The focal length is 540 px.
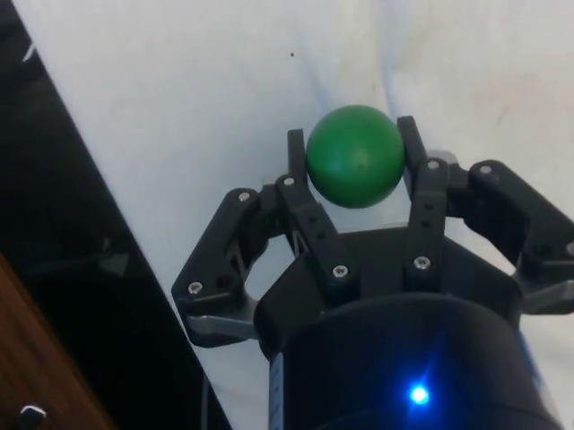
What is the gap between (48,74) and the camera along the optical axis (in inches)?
15.50

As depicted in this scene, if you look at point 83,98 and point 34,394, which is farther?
point 34,394

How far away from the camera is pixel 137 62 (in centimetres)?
36.8

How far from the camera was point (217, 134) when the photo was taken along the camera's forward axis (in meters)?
0.386

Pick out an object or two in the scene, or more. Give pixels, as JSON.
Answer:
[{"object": "green ball", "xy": [353, 157]}]

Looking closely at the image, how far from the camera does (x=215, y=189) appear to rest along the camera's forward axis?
1.361 ft

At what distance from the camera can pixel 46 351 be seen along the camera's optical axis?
0.635m

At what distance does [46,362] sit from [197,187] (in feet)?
1.184

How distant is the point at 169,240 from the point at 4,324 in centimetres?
27.6

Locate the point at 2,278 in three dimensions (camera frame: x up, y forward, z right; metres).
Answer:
(-0.057, 0.583, -0.304)

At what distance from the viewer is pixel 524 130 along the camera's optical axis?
0.337 metres

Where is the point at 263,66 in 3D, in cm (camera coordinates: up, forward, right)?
(10.1, 35.0, -1.6)

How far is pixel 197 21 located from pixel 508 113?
7.84 inches

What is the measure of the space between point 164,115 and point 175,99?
16mm

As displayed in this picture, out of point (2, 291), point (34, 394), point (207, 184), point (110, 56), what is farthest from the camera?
point (34, 394)

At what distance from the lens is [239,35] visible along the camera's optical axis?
0.342m

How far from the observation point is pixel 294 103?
0.360m

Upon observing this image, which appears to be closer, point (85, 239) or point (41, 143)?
point (41, 143)
